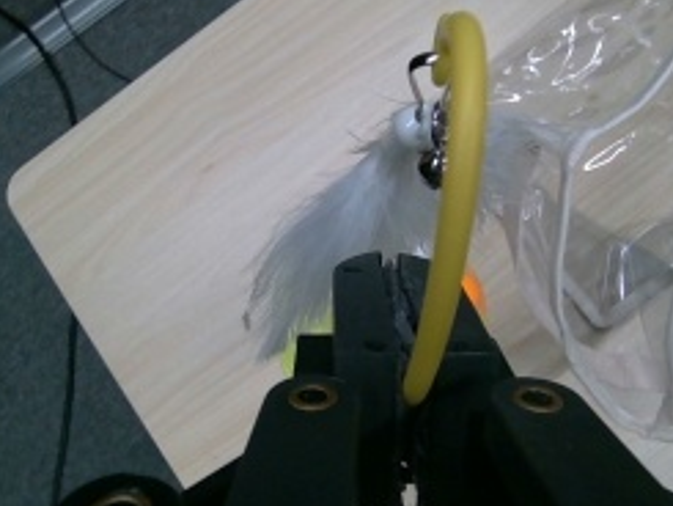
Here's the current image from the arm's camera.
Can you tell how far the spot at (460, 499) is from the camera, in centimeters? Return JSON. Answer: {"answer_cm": 8.2}
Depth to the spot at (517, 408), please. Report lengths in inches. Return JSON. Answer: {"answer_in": 2.8}
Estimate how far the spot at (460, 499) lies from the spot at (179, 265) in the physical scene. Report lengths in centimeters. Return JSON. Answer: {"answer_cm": 41.6}
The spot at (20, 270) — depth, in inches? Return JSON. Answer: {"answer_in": 46.6}
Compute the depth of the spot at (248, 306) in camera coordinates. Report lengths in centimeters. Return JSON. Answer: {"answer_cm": 46.0}
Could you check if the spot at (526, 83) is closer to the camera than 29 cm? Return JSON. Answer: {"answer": false}
